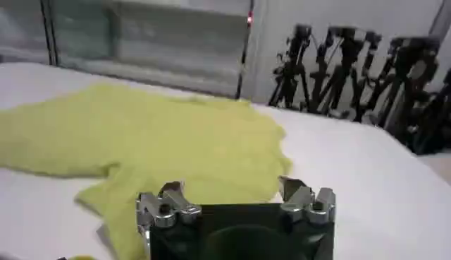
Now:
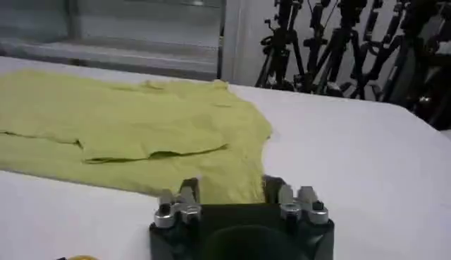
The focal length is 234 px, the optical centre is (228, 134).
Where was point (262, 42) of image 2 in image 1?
[275, 72]
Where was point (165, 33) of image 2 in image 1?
[191, 58]
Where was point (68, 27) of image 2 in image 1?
[109, 48]
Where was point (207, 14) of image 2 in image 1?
[229, 45]
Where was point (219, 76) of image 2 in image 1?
[238, 97]
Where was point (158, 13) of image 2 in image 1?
[187, 41]
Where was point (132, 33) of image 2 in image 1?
[163, 56]
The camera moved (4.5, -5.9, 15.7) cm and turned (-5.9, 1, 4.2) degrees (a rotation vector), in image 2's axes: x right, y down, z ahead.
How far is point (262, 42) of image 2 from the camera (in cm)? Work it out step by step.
Same point in image 1: (275, 72)
Lens distortion: small
Corrected for the turn = (275, 72) rotated by (5.9, -1, -4.2) degrees = (267, 42)
Shift in x = 267 - 262 = 5 px, too small to triangulate
Depth ≈ 120.1 cm
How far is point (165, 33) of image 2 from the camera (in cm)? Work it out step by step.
Same point in image 1: (191, 58)
Lens distortion: small
Corrected for the turn = (191, 58) rotated by (5.9, -1, -4.2) degrees = (179, 33)
Shift in x = 179 - 165 = 14 px
Pixels from centre = 179 - 228 = -49 px
Depth = (focal length · move right - pixels from centre · move ahead) / shift = (234 · 4.5 - (-49) · 15.7) / 14 = (1053 - (-769.3)) / 14 = 1822.3 / 14 = 130.2 cm
